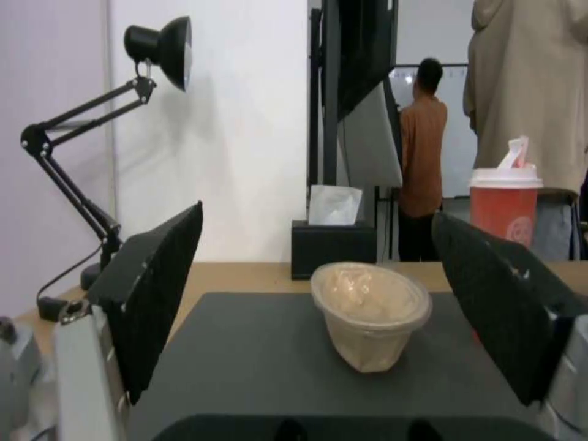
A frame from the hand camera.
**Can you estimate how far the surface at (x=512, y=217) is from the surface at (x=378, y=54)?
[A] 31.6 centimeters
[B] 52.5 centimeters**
B

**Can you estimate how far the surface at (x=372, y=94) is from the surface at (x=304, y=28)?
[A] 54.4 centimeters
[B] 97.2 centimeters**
B

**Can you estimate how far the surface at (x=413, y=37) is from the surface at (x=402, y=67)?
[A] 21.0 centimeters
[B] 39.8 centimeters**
A

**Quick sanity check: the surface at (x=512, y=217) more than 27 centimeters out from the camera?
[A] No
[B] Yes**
B

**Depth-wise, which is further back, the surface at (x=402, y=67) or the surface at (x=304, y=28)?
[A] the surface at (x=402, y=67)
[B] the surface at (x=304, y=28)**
A

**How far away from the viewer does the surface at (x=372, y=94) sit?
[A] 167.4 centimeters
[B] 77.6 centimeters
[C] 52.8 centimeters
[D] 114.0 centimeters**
A

